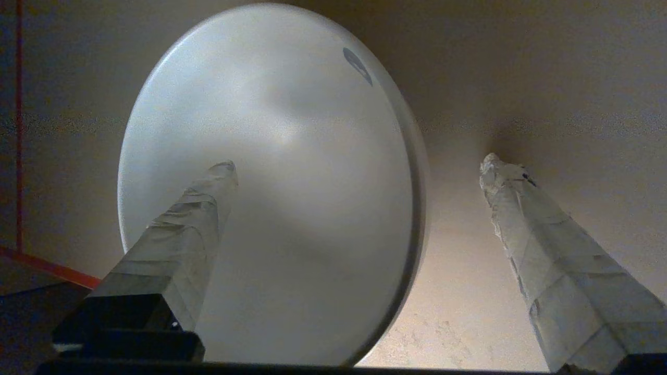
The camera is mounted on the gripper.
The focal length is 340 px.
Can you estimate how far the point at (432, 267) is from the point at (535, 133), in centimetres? 5.8 cm.
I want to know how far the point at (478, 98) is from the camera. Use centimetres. 11.8 cm.
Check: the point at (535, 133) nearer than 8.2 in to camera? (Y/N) Y.
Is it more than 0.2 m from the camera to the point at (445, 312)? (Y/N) N.
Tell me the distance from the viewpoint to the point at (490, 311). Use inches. 4.5 in.
